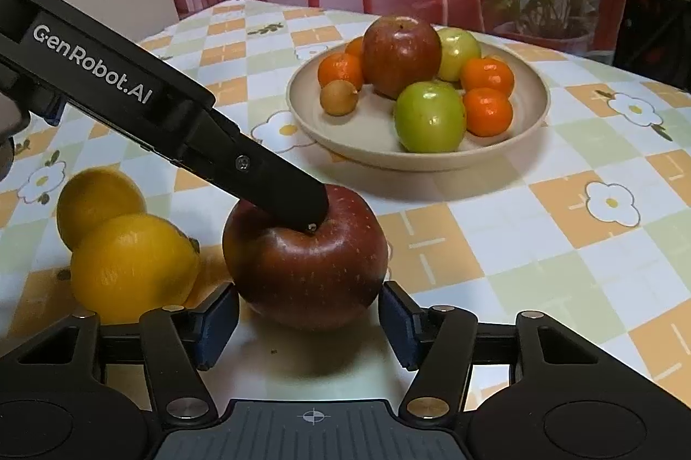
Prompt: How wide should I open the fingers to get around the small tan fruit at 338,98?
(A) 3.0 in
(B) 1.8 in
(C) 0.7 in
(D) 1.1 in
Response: D

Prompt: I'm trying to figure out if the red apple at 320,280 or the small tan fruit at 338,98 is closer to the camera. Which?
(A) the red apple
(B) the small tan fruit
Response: A

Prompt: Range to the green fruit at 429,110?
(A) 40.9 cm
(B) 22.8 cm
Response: B

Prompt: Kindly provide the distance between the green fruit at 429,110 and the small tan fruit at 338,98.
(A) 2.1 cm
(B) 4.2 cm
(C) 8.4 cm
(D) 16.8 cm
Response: C

